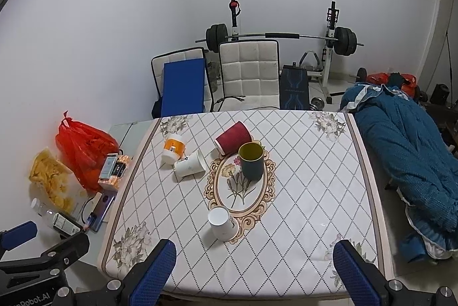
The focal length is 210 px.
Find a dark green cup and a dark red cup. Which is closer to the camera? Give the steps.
Dark green cup: at (250, 152), depth ≈ 58.5 cm
Dark red cup: at (228, 143), depth ≈ 65.2 cm
Compare the depths: 58.5 < 65.2
Closer to the camera: dark green cup
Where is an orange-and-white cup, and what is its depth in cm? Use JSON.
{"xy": [174, 143], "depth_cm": 65.4}
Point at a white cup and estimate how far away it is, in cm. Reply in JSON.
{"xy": [224, 226], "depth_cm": 47.8}
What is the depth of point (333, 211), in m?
0.56
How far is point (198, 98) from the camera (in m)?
1.21
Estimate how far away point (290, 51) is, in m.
2.00
